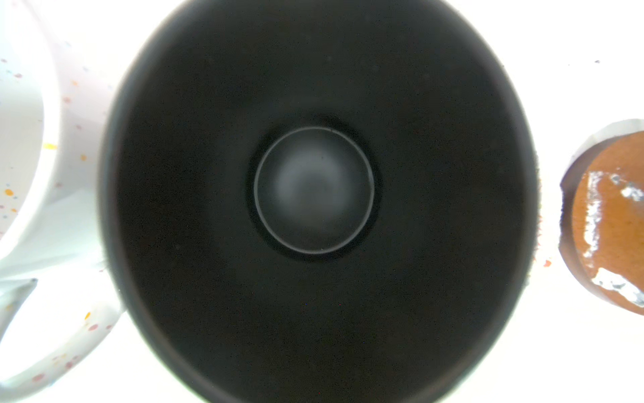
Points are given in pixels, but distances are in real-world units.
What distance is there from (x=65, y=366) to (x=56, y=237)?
56mm

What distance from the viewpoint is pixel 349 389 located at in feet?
0.199

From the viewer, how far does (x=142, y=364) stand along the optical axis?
0.497ft

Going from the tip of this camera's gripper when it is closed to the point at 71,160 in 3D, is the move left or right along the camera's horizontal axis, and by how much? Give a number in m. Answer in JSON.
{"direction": "left", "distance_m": 0.062}

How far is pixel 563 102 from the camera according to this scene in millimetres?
152

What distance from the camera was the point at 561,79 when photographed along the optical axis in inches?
6.01

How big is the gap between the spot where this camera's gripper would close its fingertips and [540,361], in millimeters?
167

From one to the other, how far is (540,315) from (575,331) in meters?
0.024

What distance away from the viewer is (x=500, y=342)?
149 millimetres

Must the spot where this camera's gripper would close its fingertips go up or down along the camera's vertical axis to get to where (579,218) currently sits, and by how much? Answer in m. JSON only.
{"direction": "up", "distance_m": 0.037}

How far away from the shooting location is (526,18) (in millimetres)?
154

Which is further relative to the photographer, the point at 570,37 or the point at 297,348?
the point at 570,37

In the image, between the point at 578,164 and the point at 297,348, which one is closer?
the point at 297,348

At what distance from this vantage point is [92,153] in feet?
0.206

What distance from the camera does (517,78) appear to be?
0.502 feet

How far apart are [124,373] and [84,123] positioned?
172 millimetres

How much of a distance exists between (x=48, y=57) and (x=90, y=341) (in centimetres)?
10.0

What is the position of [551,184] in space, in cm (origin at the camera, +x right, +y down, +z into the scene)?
(15.3, -0.5, 14.5)

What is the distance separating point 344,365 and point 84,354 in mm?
104

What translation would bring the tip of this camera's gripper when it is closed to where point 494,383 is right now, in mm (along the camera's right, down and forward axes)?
(119, 65, 54)

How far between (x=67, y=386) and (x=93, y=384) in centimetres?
1.7

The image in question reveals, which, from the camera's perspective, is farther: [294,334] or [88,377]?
[88,377]

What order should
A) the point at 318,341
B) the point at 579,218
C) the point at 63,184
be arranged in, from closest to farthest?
the point at 63,184
the point at 318,341
the point at 579,218

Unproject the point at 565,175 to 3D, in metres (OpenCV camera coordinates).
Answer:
(0.166, -0.011, 0.149)

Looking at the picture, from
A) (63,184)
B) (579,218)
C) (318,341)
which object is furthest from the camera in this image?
(579,218)

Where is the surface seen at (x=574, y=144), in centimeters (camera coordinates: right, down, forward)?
(17.4, -3.1, 15.1)

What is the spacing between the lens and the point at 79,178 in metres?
0.061
